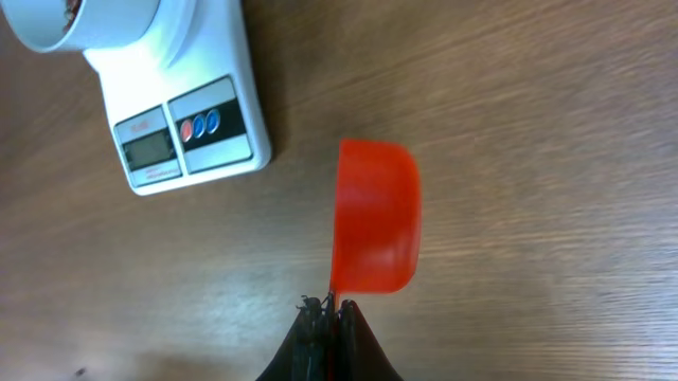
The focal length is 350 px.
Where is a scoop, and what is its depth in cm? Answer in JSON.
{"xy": [377, 205], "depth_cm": 10.7}
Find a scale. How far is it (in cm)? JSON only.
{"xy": [177, 78], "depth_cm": 24.1}
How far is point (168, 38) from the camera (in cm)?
22.4
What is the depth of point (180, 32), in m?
0.22
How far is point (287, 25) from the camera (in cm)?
22.0
